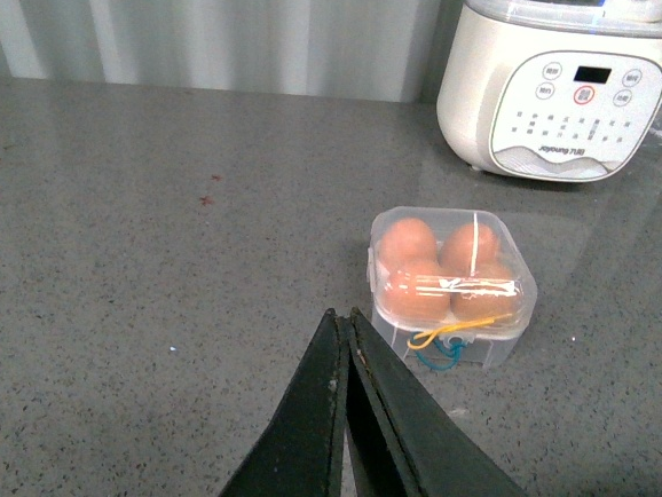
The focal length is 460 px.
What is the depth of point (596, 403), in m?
0.286
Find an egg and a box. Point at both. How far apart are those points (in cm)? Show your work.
Egg: at (414, 297), depth: about 28.6 cm
Box: at (449, 276), depth: about 29.4 cm
Gap across the image: about 2.8 cm
Depth gap = 29.4 - 28.6 = 0.8 cm
Distance = sqrt(gap across the image^2 + depth gap^2) = sqrt(2.8^2 + 0.8^2) = 2.9 cm
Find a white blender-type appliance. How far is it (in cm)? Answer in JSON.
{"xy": [551, 89], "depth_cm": 44.7}
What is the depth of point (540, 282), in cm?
38.4
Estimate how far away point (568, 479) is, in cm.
24.5
